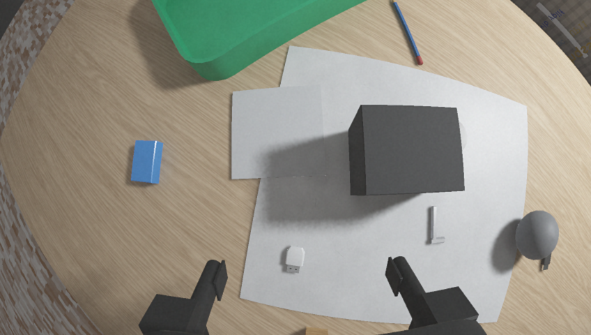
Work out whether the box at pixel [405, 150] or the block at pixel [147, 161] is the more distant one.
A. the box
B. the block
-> B
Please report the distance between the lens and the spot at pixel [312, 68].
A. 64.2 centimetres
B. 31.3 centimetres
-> B
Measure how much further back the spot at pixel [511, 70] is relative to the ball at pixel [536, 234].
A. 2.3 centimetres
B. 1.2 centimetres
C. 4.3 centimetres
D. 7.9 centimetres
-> D
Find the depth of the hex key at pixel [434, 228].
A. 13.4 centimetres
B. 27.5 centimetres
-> B
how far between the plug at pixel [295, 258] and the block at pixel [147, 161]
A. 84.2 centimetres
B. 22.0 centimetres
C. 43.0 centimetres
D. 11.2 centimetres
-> B
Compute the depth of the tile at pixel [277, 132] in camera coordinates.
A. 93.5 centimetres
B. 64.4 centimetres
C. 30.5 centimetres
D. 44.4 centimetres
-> C
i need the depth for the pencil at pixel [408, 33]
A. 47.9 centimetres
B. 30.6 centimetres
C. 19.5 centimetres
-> B
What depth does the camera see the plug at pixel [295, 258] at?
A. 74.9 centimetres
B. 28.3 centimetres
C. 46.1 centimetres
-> B
